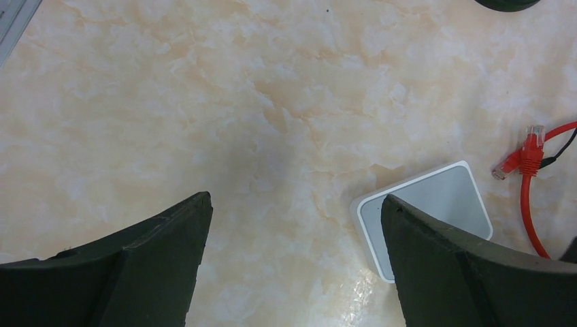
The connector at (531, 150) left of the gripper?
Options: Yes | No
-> No
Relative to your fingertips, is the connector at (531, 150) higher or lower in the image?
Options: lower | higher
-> higher
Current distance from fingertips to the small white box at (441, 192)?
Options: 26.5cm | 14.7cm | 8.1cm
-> 14.7cm
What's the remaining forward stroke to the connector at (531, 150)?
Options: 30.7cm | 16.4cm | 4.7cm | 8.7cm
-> 8.7cm
